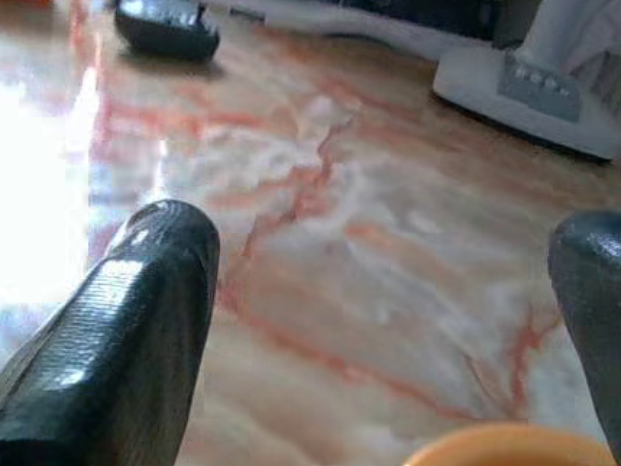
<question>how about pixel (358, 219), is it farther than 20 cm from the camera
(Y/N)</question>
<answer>Y.</answer>
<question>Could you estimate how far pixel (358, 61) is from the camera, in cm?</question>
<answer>Roughly 69.4 cm.</answer>
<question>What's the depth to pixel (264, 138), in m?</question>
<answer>Roughly 0.426 m.</answer>
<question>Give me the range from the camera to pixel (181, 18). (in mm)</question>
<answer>Roughly 504 mm.</answer>
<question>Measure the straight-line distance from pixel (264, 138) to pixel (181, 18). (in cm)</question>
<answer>Roughly 16.0 cm.</answer>
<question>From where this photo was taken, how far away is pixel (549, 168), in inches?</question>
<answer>Roughly 23.0 in.</answer>
